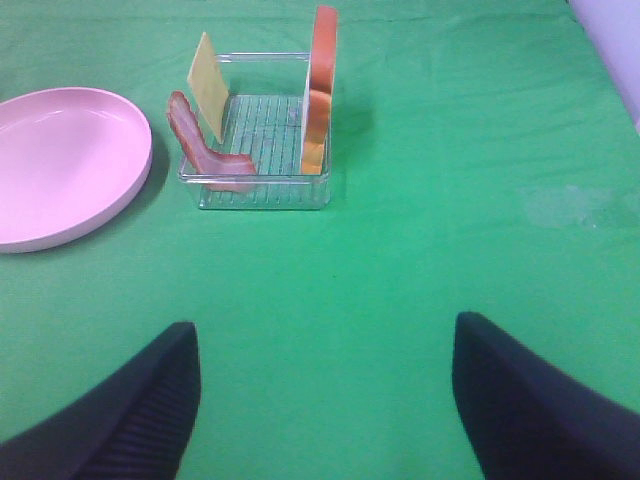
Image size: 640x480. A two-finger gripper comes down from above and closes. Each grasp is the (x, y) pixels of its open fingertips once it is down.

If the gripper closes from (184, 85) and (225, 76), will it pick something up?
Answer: Yes

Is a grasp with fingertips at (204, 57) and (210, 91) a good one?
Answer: No

